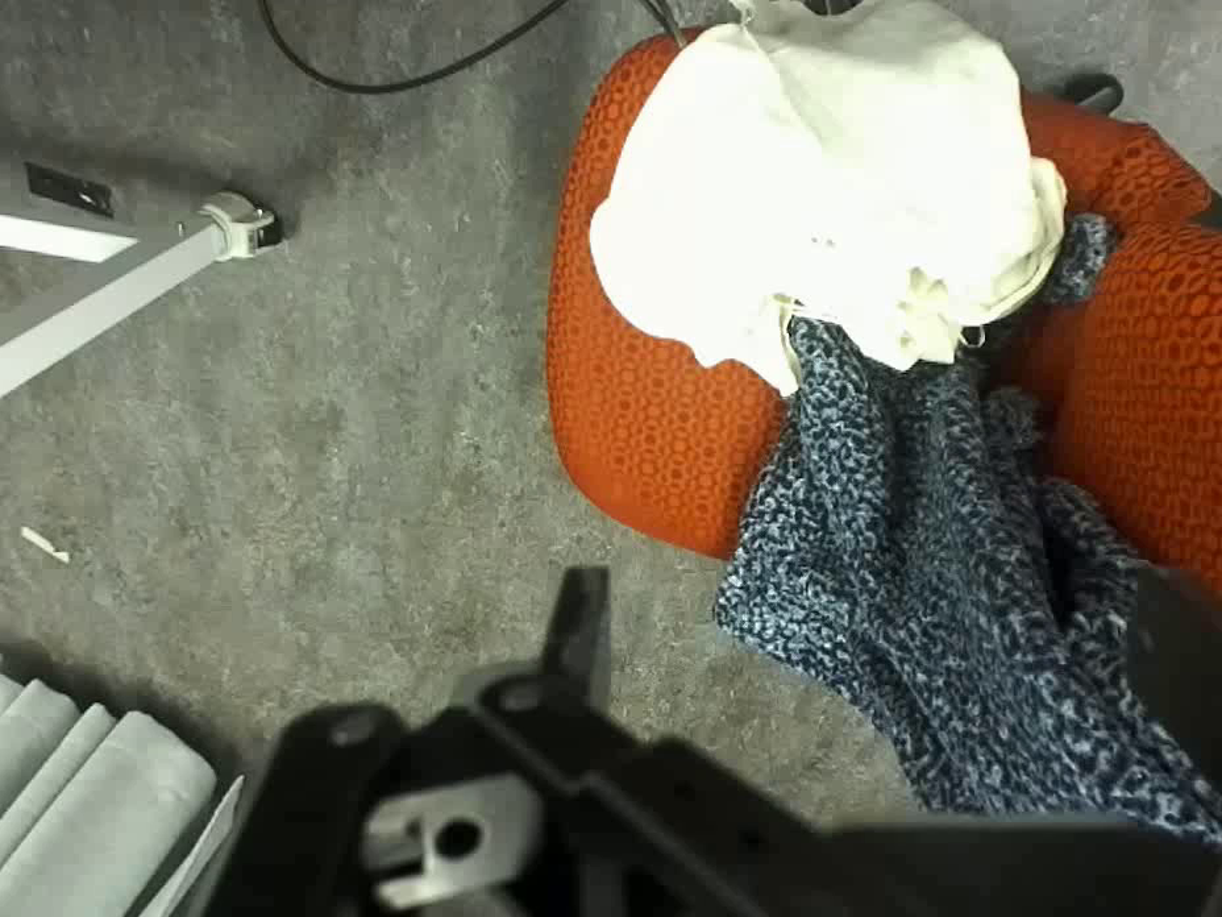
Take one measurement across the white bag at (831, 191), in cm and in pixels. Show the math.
Actual size ~ 34.1 cm
Edges: (654, 88), (1021, 301)
Size in the image = sqrt((1021 - 654)**2 + (301 - 88)**2) = 424 px
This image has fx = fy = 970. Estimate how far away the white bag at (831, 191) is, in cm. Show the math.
Distance = focal length * actual size / size in the image = 970 * 34.1 / 424 = 78.0 cm
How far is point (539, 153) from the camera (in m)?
1.366
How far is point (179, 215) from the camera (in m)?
1.506
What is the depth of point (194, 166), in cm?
145.9
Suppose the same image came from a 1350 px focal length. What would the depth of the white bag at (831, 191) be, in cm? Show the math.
Distance = focal length * actual size / size in the image = 1350 * 34.1 / 424 = 108.6 cm
